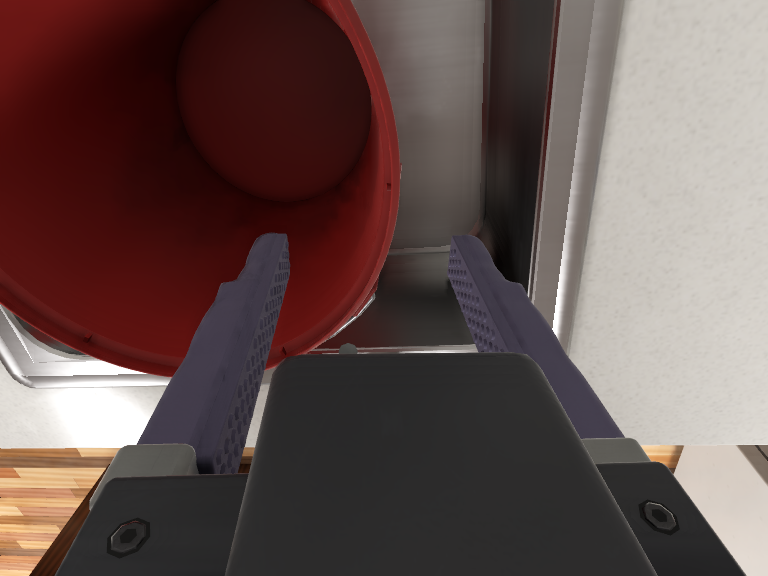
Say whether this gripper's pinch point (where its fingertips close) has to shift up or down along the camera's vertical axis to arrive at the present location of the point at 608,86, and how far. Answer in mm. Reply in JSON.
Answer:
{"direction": "up", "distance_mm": 113}

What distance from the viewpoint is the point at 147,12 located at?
35.7 centimetres

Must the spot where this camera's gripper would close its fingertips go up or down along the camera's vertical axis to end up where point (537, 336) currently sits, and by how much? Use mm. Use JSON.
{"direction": "down", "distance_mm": 25}

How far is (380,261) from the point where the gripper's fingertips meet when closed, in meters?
0.07

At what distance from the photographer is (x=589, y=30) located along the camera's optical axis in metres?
0.26

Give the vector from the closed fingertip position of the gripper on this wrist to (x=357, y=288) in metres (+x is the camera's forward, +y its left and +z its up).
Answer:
(0.098, 0.011, -0.013)

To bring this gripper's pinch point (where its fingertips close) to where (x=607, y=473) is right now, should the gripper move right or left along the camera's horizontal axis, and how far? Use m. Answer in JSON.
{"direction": "right", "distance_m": 0.038}

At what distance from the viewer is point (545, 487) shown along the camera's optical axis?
0.119ft

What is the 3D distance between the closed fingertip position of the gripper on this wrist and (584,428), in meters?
0.10

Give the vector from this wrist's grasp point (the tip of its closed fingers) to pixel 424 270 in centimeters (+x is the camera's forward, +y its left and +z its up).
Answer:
(32.6, -5.1, 0.7)

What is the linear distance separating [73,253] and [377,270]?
0.24m

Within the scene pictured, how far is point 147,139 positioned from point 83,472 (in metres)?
2.20

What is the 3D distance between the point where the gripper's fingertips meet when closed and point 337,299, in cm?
11.8

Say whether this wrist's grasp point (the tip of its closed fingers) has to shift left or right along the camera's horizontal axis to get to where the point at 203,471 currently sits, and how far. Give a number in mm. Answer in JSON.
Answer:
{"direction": "left", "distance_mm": 26}

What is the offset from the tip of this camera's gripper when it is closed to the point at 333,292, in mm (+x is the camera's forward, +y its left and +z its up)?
(128, 29, -16)

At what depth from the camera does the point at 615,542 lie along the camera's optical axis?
1.28 inches

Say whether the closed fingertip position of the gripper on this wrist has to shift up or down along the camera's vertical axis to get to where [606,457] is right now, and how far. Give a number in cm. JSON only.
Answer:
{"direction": "down", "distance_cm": 4.3}

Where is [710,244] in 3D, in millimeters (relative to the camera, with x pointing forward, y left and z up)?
(324, -242, 32)

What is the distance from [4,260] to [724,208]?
488 millimetres

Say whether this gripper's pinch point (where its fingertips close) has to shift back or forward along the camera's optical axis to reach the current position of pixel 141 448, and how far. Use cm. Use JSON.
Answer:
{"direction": "back", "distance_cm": 9.5}
